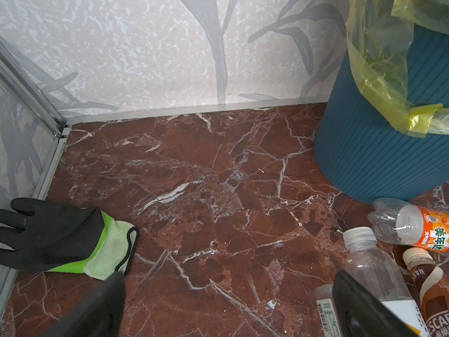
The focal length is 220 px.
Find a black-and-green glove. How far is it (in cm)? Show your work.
Location: (62, 238)
Endpoints: (57, 271), (66, 204)
Span in the image = √((66 - 57)² + (271 - 204)²) = 68 px
Physical span ≈ 9.8 cm
Distance = focal length × physical span / span in the image = 220 × 9.8 / 68 = 31.7 cm
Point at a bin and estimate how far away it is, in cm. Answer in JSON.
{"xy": [377, 161], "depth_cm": 29.9}
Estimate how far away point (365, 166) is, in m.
0.319
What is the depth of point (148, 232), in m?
0.356
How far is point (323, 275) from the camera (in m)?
0.321
